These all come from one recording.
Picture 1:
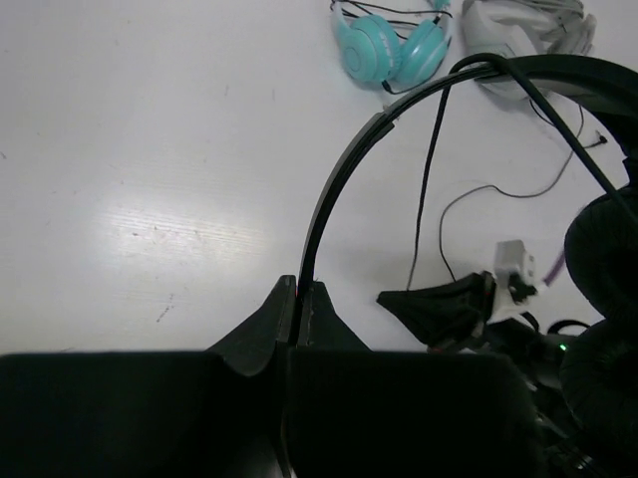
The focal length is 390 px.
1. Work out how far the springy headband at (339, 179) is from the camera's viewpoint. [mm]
129
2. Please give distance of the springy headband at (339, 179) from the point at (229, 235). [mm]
410
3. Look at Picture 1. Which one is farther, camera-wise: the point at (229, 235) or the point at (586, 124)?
point at (586, 124)
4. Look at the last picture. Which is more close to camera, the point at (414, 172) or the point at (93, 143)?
point at (93, 143)
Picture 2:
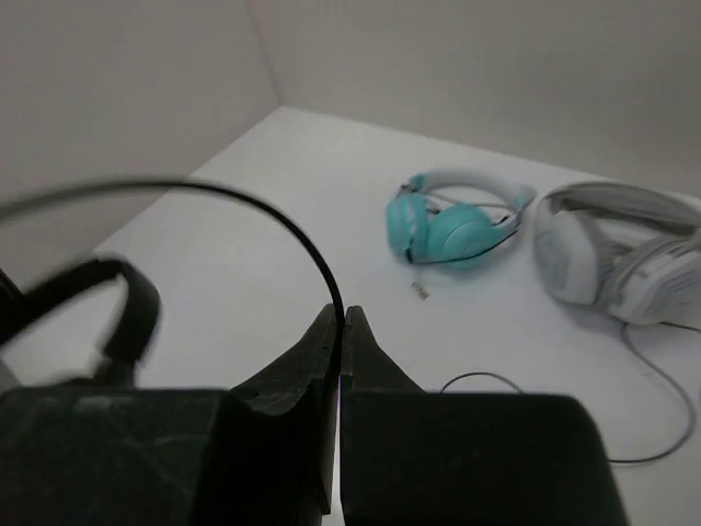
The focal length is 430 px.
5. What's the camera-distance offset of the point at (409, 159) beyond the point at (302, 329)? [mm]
197
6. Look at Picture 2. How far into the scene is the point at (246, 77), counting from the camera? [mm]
855
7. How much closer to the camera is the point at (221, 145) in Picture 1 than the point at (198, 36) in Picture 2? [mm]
215
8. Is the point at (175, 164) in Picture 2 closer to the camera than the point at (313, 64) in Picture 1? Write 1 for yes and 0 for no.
0
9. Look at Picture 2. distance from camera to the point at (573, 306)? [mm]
498
